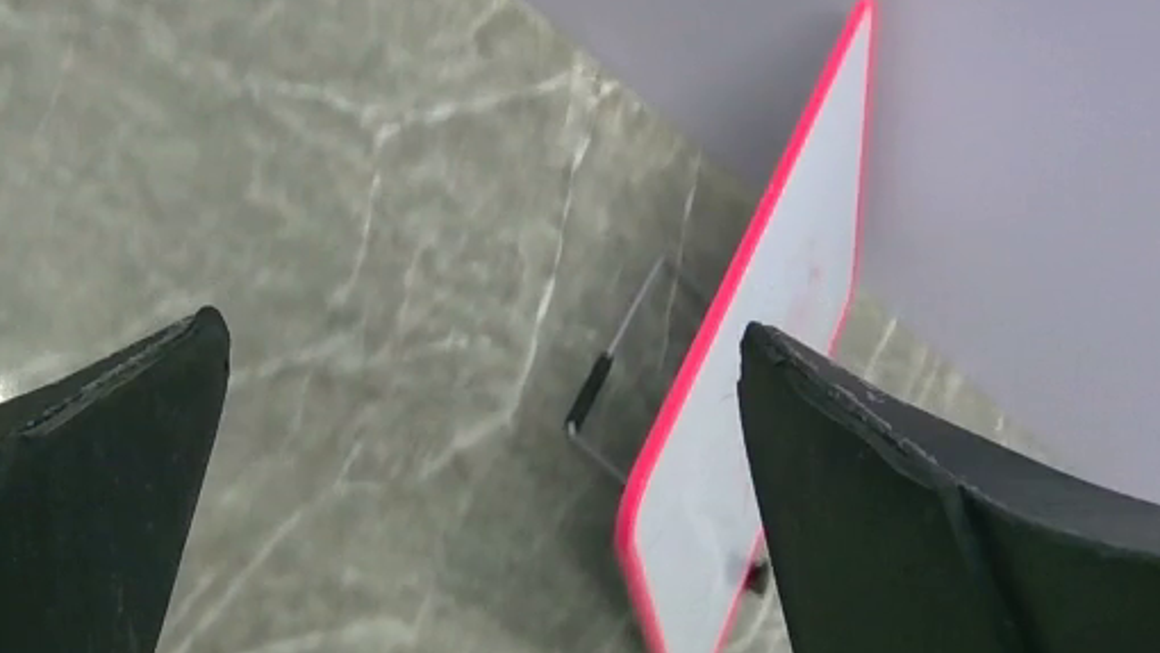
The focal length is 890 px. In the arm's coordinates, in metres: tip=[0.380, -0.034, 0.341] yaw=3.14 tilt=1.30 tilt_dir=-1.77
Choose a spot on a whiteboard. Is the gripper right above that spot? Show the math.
Whiteboard: at (688, 531)
Spot straight below the gripper: (93, 478)
Error right in the image ~ 0.229 m
Error up in the image ~ -0.019 m
Image right, in the arm's axes = (cos(yaw), sin(yaw)) = (cos(3.14), sin(3.14)) = (-1.000, 0.002)
Image up, in the arm's axes = (-sin(yaw), cos(yaw)) = (-0.002, -1.000)
Move = error right * image right + error up * image up = 0.229 * (-1.000, 0.002) + (-0.019) * (-0.002, -1.000) = (-0.229, 0.019) m
Goal = tip + move = (0.380, -0.034) + (-0.229, 0.019) = (0.151, -0.015) m
Distance to move = sqrt((-0.229)**2 + 0.019**2) = 0.230 m
Lined up (within 0.02 m)? 0.230 >= 0.02, so no
